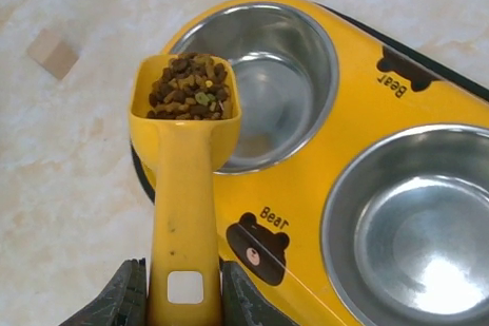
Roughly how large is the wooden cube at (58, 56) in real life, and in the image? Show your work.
Real size ≈ 4.1 cm
Endpoints: (36, 39), (71, 67)
Size in pixels = sqrt((71 - 36)^2 + (67 - 39)^2) = 45 px
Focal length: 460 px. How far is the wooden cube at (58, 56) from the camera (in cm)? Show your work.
Depth = focal length * real size / size in pixels = 460 * 4.1 / 45 = 41.9 cm
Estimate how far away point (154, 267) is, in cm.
13.9
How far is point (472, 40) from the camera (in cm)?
33.2
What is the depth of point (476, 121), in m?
0.274
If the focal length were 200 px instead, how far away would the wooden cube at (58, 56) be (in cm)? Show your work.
Depth = focal length * real size / size in pixels = 200 * 4.1 / 45 = 18.2 cm
